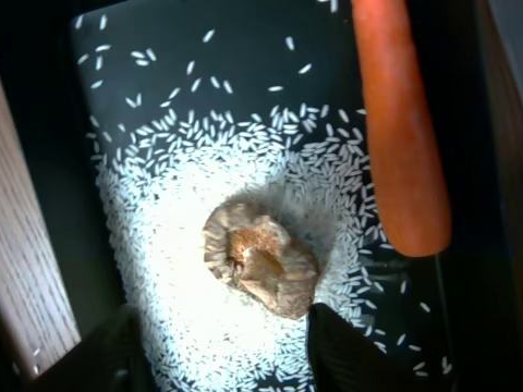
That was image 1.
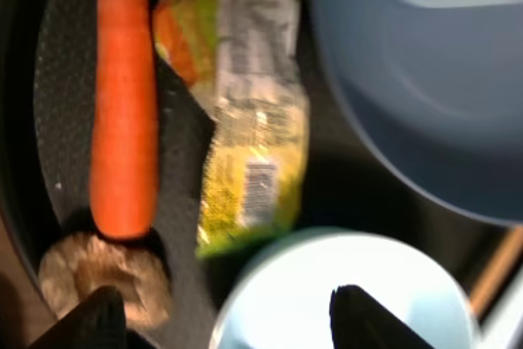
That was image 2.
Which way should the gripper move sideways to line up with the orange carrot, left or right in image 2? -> left
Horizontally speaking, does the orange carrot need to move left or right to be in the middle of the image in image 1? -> left
